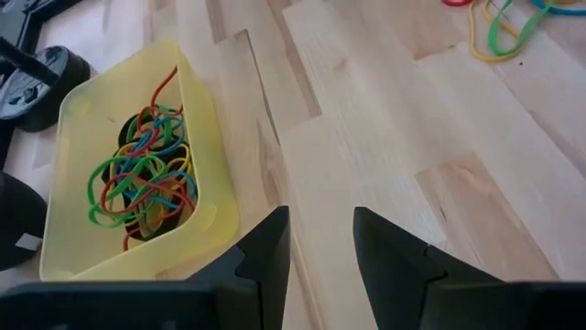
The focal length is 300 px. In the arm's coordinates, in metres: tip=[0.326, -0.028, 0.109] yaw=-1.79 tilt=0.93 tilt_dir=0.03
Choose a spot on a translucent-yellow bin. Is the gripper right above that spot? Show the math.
Translucent-yellow bin: at (82, 255)
Going straight down, the gripper lands at: (361, 274)
Gap right in the image: about -0.198 m
Gap up in the image: about 0.017 m
Image right, in the arm's axes = (cos(yaw), sin(yaw)) = (cos(-1.79), sin(-1.79)) = (-0.217, -0.976)
Image up, in the arm's axes = (-sin(yaw), cos(yaw)) = (0.976, -0.217)
Move = gap right * image right + gap up * image up = -0.198 * (-0.217, -0.976) + 0.017 * (0.976, -0.217) = (0.060, 0.190) m
New position = tip + move = (0.326, -0.028) + (0.060, 0.190) = (0.386, 0.162) m
Length of the move = sqrt(0.060^2 + 0.190^2) = 0.199 m
Lined up (within 0.02 m)? 0.199 >= 0.02, so no
